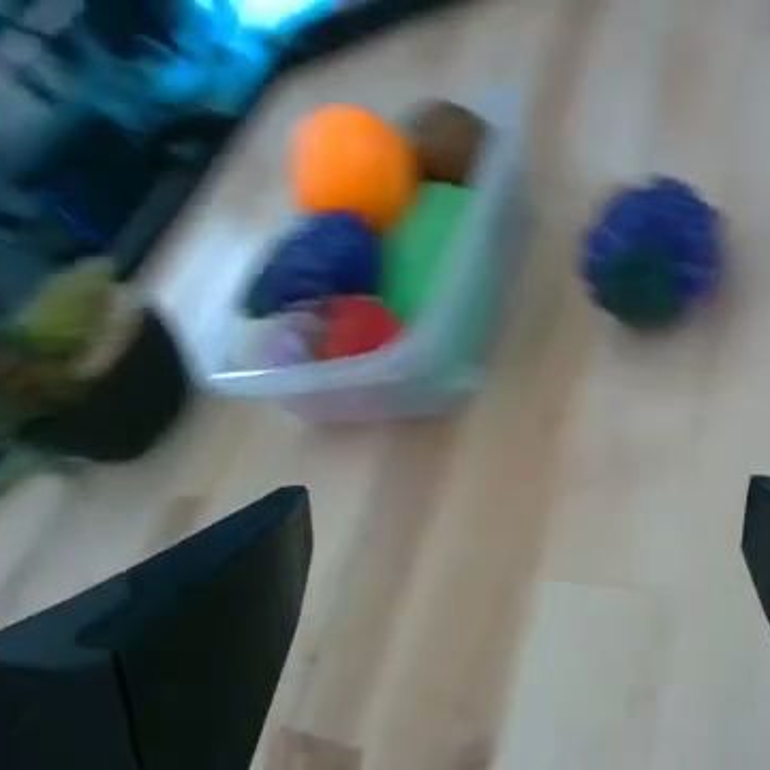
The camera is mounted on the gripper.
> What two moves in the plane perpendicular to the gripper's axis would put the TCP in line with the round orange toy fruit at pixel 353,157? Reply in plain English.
The alignment correction needed for the round orange toy fruit at pixel 353,157 in the end effector's frame is 53 mm left and 49 mm up.
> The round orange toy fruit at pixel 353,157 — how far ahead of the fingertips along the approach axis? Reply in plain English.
The forward offset of the round orange toy fruit at pixel 353,157 from the gripper's fingertips along the approach axis is 198 mm.
